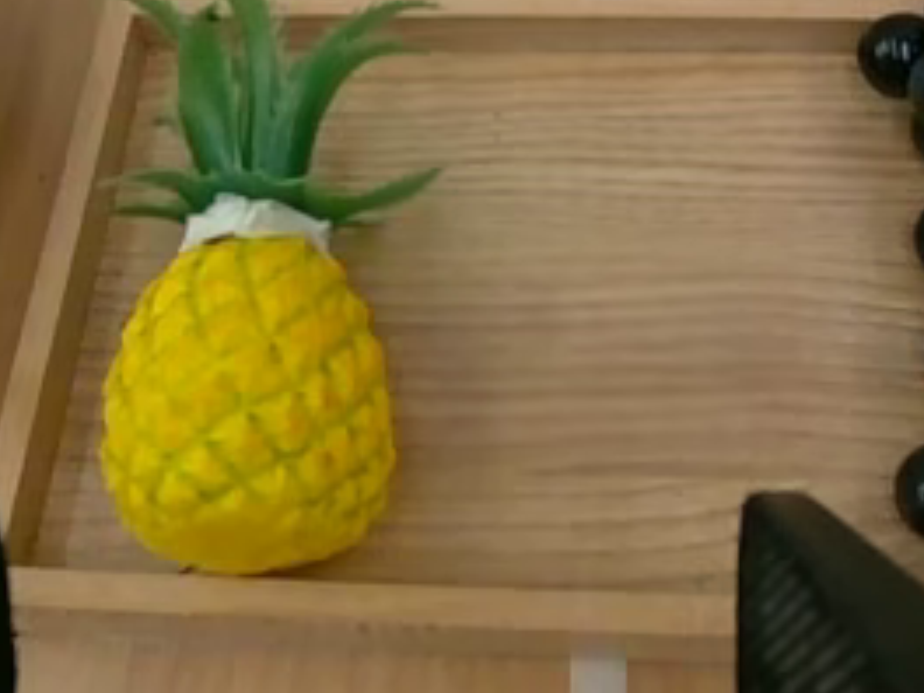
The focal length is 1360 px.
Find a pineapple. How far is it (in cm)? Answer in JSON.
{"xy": [246, 397], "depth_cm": 25.1}
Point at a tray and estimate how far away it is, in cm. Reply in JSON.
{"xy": [649, 299], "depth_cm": 31.9}
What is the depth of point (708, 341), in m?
0.313
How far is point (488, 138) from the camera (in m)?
0.344
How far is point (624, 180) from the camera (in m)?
0.336
